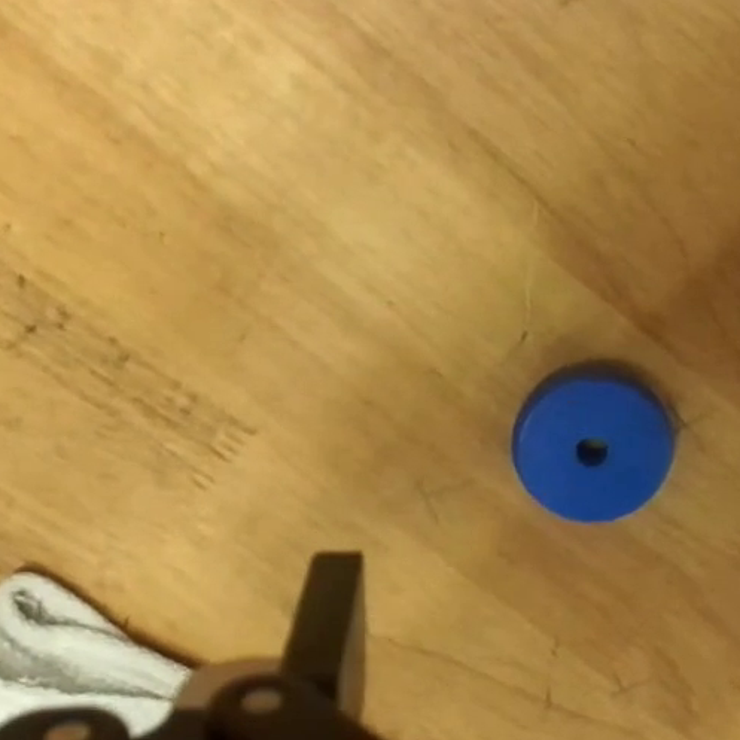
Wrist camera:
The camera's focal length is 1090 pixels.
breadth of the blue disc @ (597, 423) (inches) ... 1.5
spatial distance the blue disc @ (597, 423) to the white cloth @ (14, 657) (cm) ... 16.2
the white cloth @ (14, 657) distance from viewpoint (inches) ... 11.1
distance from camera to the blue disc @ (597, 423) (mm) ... 253
